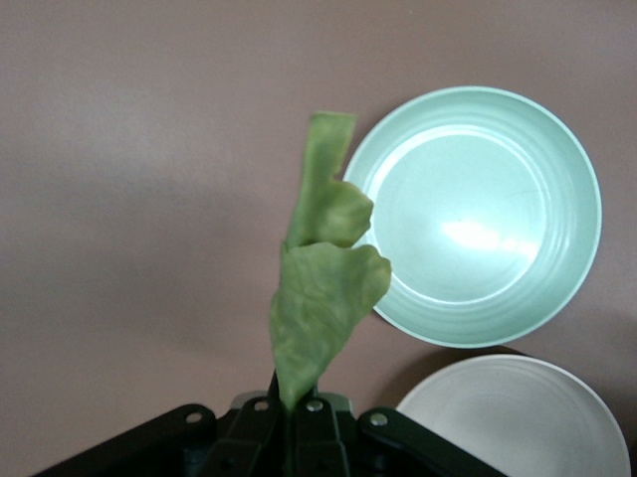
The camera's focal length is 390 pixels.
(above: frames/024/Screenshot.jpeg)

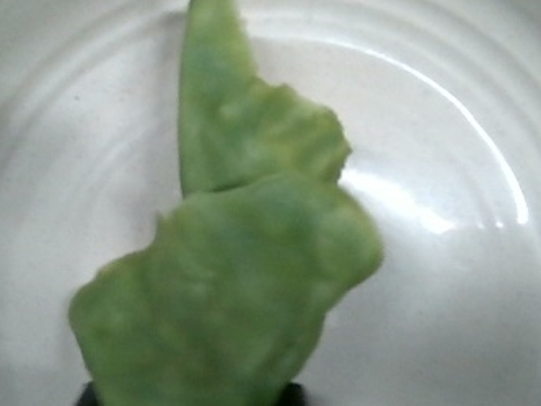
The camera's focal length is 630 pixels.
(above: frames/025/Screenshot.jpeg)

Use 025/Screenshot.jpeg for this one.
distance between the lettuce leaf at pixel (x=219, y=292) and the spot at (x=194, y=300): 0.5 cm
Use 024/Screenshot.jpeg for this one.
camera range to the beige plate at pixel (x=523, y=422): 32.1 cm
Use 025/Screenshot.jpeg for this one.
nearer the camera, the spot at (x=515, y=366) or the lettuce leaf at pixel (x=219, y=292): the lettuce leaf at pixel (x=219, y=292)
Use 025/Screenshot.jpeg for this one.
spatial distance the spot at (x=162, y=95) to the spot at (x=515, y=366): 11.3 cm
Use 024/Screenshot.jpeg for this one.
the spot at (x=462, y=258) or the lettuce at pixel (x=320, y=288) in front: the lettuce at pixel (x=320, y=288)
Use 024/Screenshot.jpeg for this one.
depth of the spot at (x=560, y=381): 30.3 cm
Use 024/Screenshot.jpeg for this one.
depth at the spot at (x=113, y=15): 31.6 cm
